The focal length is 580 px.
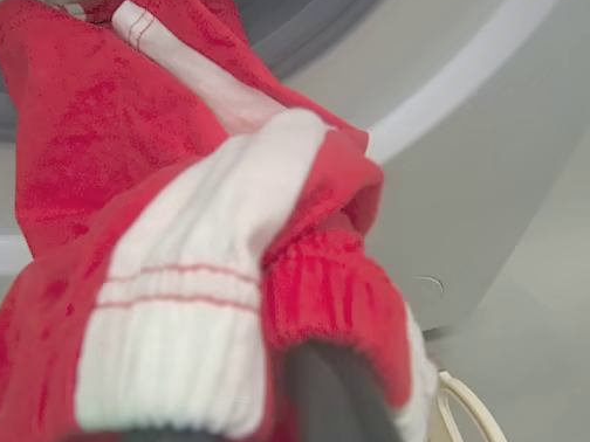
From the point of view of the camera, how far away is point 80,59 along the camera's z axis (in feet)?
0.628

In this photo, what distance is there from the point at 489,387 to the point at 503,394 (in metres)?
0.012

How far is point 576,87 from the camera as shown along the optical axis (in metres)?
0.314

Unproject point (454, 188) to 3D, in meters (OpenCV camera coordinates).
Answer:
(0.095, -0.019, 0.356)

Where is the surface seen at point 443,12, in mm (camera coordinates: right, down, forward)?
(68, -96, 262)

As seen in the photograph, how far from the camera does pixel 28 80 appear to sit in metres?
0.197

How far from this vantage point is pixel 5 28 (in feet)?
0.674

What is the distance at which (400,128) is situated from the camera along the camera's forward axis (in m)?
0.302

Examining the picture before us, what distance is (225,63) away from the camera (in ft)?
0.645

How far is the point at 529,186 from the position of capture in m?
0.385

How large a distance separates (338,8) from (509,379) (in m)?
0.394

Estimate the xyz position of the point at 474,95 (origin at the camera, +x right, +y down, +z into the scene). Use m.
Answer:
(0.089, -0.062, 0.290)

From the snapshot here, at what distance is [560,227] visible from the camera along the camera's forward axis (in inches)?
25.25

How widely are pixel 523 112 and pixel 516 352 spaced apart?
0.291m

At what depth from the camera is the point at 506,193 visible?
1.255ft

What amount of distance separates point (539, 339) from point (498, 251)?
0.480 ft
